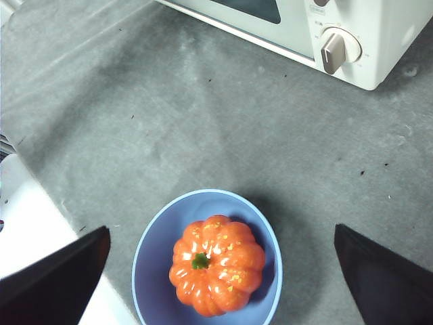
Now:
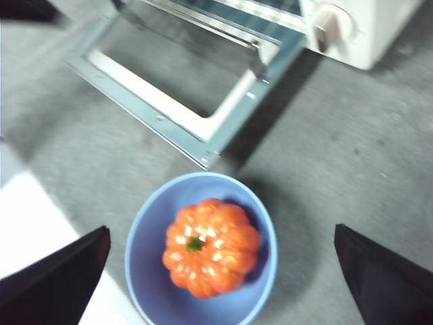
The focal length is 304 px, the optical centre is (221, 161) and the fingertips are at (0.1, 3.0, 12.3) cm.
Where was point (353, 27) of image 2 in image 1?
[359, 50]
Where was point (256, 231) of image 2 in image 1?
[261, 250]
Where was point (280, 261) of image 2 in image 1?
[286, 280]
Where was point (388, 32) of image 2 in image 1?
[393, 56]
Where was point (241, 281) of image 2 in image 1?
[247, 300]
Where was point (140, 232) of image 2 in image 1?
[147, 247]
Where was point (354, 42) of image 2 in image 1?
[360, 65]
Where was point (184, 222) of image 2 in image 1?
[191, 238]
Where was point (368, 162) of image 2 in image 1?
[373, 183]
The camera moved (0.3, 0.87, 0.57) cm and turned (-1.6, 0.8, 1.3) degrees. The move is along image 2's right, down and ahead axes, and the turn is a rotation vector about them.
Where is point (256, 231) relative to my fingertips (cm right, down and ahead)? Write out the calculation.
Same point in image 1: (261, 250)
Lens distortion: small
With the camera's turn undone = (261, 250) rotated by (1.6, -0.8, -1.3) degrees = (258, 240)
Shift in y = 240 − 231 = 9 px, too small to triangulate
Estimated depth ≈ 25.8 cm
Right of the camera = (x − centre x) × depth ÷ focal length = (256 − 221) × 25.8 ÷ 304 = 3.0 cm
Down from the camera = (y − centre y) × depth ÷ focal length = (231 − 161) × 25.8 ÷ 304 = 5.9 cm
From the fingertips = (right, down, depth) − fingertips = (3.0, 5.9, 25.8) − (0.1, 3.0, 12.3) = (2.9, 2.9, 13.5) cm
Between the fingers? no
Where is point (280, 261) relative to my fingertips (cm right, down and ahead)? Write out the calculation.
Same point in image 1: (286, 280)
Lens distortion: small
With the camera's turn undone = (286, 280) rotated by (1.6, -0.8, -1.3) degrees = (283, 269)
Shift in y = 269 − 261 = 8 px, too small to triangulate
Estimated depth ≈ 27.6 cm
Right of the camera = (x − centre x) × depth ÷ focal length = (280 − 221) × 27.6 ÷ 304 = 5.4 cm
Down from the camera = (y − centre y) × depth ÷ focal length = (261 − 161) × 27.6 ÷ 304 = 9.1 cm
From the fingertips = (right, down, depth) − fingertips = (5.4, 9.1, 27.6) − (0.1, 3.0, 12.3) = (5.3, 6.1, 15.3) cm
Between the fingers? no
